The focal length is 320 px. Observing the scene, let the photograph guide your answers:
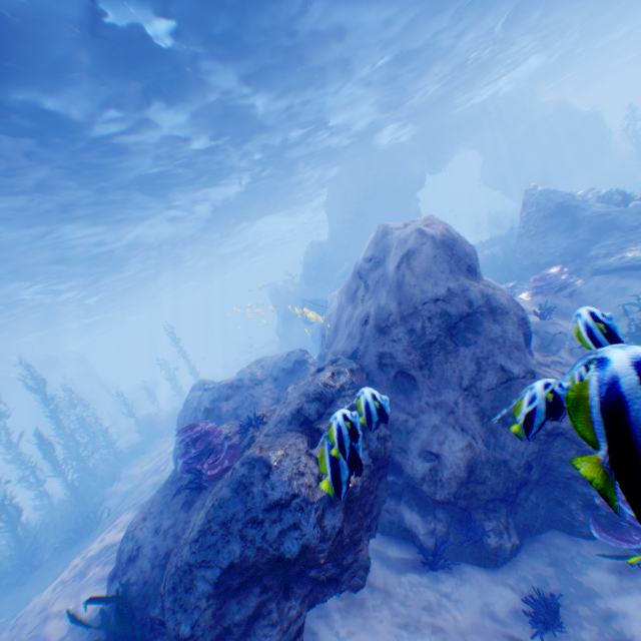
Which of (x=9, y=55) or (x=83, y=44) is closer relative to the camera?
(x=9, y=55)

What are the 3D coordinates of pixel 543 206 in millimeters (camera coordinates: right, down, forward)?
(9207, -4697, 13242)

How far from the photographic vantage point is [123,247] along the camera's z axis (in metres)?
21.6

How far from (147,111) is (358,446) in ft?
42.1

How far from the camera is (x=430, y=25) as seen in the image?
1369 centimetres

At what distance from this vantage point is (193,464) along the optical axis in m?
5.99

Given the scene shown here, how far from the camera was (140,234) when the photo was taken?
20828 millimetres

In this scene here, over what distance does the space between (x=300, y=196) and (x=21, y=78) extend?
24.1m

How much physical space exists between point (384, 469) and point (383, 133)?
25.8m

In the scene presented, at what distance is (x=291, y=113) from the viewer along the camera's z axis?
601 inches

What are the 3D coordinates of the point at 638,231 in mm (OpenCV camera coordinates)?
(11216, -3126, 11305)

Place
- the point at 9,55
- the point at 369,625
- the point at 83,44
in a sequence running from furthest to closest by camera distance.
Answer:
the point at 83,44 > the point at 9,55 > the point at 369,625

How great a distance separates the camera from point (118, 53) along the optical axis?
8336mm

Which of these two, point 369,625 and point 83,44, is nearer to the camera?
point 369,625

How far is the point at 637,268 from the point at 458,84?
18.7 meters

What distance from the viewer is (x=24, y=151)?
9945 mm

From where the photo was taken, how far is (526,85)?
30438 mm

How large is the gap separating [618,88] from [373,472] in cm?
10242

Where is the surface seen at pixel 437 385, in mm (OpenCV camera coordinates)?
(2068, 1145, 5680)

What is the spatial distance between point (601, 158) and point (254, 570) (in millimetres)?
41429

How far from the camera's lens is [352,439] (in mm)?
2793

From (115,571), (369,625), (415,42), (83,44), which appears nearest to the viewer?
(369,625)
